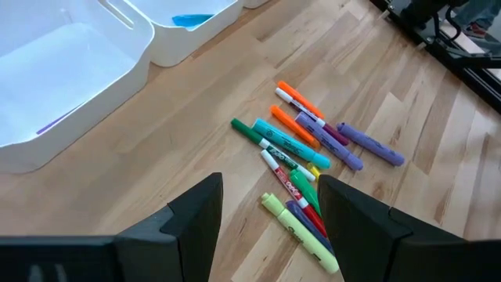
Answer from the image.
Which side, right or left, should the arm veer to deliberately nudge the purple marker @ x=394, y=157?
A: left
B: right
B
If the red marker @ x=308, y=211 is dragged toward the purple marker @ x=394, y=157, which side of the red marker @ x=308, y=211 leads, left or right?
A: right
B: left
A
